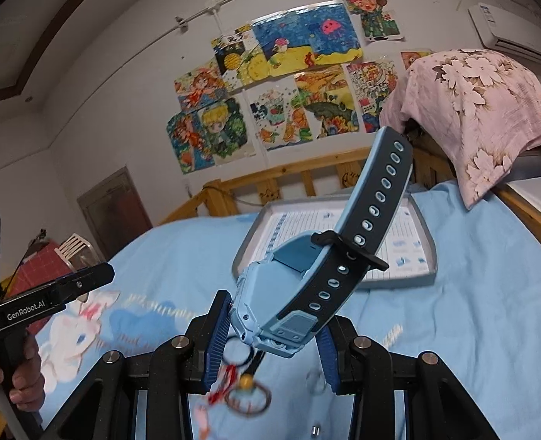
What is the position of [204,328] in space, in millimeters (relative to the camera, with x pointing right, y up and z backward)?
(-25, -41, -81)

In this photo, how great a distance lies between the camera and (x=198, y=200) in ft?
4.00

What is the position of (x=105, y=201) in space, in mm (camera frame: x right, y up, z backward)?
(-1430, 185, -1699)

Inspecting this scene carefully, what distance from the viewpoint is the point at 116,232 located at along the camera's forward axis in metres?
1.83

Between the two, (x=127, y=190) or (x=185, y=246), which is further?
(x=127, y=190)

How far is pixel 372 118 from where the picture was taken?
1061 mm

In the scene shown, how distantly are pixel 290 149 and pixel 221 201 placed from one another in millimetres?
481

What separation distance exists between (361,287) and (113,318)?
0.45m

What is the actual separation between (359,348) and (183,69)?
151.6 cm

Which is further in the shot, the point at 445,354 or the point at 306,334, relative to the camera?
the point at 445,354

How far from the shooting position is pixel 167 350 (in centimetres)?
6.5

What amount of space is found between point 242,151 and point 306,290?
129.4 centimetres

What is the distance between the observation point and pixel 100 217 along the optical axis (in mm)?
1797

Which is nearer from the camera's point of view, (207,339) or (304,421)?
(207,339)

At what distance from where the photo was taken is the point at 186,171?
141.6cm

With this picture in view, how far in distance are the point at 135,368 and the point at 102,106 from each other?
1.98 metres

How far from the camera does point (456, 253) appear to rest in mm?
305

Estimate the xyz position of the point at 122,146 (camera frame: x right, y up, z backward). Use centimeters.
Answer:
(-107.3, 55.6, -143.1)

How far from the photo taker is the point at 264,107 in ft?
3.80

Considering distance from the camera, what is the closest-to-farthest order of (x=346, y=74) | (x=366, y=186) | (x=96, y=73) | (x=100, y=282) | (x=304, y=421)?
1. (x=366, y=186)
2. (x=100, y=282)
3. (x=304, y=421)
4. (x=346, y=74)
5. (x=96, y=73)

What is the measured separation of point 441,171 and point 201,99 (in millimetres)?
1230

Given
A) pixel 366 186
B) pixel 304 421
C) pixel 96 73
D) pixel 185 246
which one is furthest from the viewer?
pixel 96 73

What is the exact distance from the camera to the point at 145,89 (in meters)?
1.22
